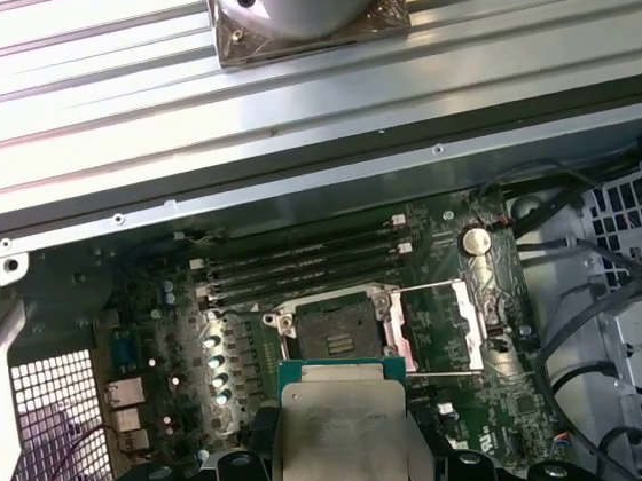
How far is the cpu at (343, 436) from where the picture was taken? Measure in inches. 6.0 inches.
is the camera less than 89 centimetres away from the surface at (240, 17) Yes.
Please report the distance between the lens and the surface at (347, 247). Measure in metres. 0.336 metres.
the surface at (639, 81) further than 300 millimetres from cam No.
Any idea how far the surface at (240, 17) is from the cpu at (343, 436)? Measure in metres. 0.324 metres.
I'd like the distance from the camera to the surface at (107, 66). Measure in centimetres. 37.9 centimetres.
